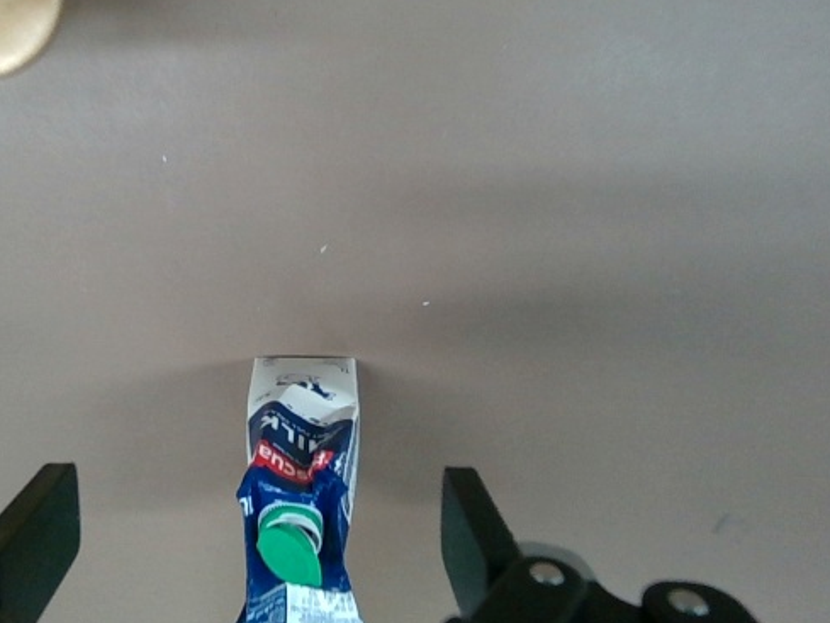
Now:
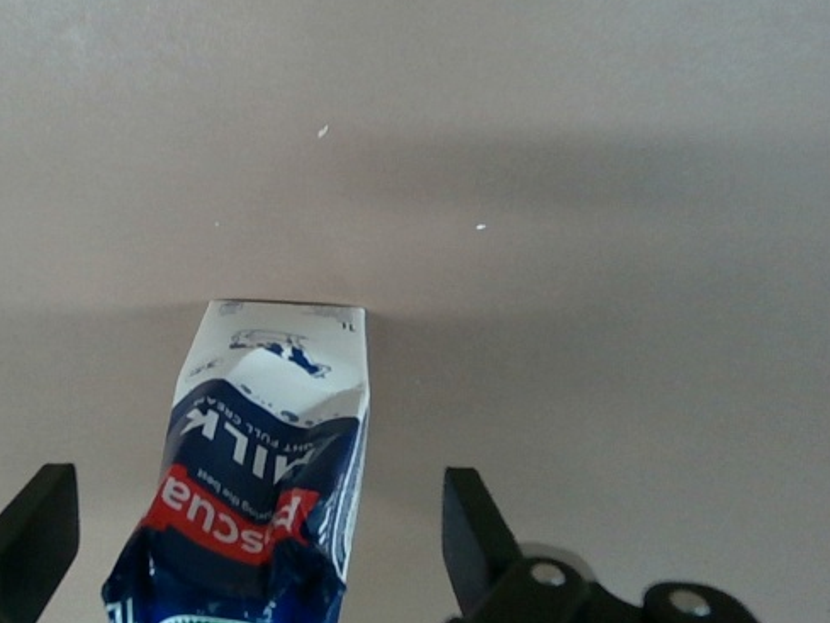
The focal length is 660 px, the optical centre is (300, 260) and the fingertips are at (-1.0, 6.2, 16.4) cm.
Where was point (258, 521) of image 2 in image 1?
[304, 468]
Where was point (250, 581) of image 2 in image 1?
[303, 490]
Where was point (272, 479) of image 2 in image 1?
[308, 450]
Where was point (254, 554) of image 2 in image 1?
[304, 480]
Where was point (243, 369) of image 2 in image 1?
[286, 396]
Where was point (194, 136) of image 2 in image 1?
[241, 255]
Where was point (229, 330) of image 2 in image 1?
[273, 374]
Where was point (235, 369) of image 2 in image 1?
[282, 396]
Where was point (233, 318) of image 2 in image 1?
[273, 367]
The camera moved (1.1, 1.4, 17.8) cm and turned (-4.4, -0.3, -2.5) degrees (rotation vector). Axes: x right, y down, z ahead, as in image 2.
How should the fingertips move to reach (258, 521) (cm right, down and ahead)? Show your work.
Same point in image 1: (304, 468)
Lens distortion: small
Corrected for the turn = (304, 468) rotated by (4.4, 0.3, 2.5) degrees = (300, 414)
Disparity in y = 414 − 521 = -107 px
Pixels from centre = 414 − 260 = 154 px
Depth = (focal length × move down − pixels from centre × move ahead) ÷ disparity = (660 × 1.4 − 154 × 17.8) ÷ (-107) = (924 − 2741.2) ÷ (-107) = -1817.2 ÷ (-107) = 17.0 cm
Right of the camera = (x − centre x) × depth ÷ focal length = (258 − 300) × 17.0 ÷ 660 = -1.1 cm
Down from the camera = (y − centre y) × depth ÷ focal length = (521 − 260) × 17.0 ÷ 660 = 6.7 cm
Offset = (right, down, depth) − fingertips = (-1.1, 6.7, 17.0) − (-1.0, 6.2, 16.4) = (-0.1, 0.5, 0.6) cm
Between the fingers? maybe
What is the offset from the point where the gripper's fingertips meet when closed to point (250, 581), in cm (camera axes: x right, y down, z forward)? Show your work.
Same point in image 1: (303, 490)
Lens distortion: small
Corrected for the turn = (303, 490) rotated by (4.4, 0.3, 2.5) degrees = (298, 435)
Disparity in y = 435 − 581 = -146 px
Pixels from centre = 435 − 260 = 175 px
Depth = (focal length × move down − pixels from centre × move ahead) ÷ disparity = (660 × 1.4 − 175 × 17.8) ÷ (-146) = (924 − 3115) ÷ (-146) = -2191 ÷ (-146) = 15.0 cm
Right of the camera = (x − centre x) × depth ÷ focal length = (250 − 300) × 15.0 ÷ 660 = -1.1 cm
Down from the camera = (y − centre y) × depth ÷ focal length = (581 − 260) × 15.0 ÷ 660 = 7.3 cm
Offset = (right, down, depth) − fingertips = (-1.1, 7.3, 15.0) − (-1.0, 6.2, 16.4) = (-0.1, 1.1, -1.4) cm
Between the fingers? maybe
